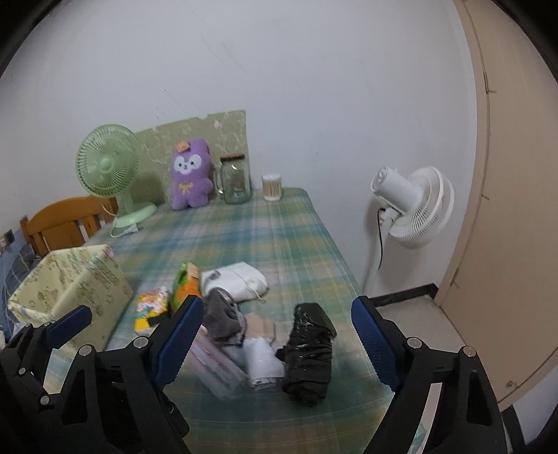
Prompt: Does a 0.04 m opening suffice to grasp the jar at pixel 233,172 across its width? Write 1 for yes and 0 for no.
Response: 0

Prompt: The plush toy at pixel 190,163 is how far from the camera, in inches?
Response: 22.8 in.

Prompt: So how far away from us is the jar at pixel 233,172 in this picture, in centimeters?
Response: 57.3 cm.

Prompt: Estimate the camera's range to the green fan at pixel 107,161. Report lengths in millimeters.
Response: 416 mm.

